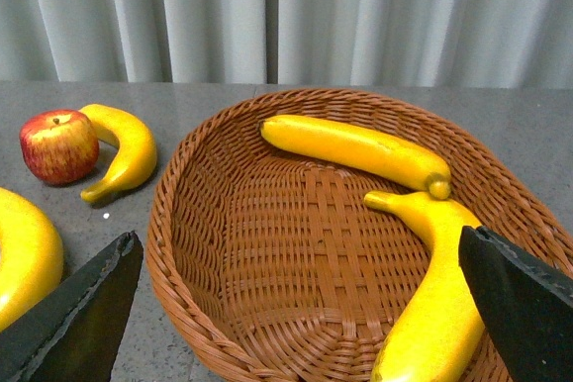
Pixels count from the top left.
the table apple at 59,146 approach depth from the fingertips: 243 mm
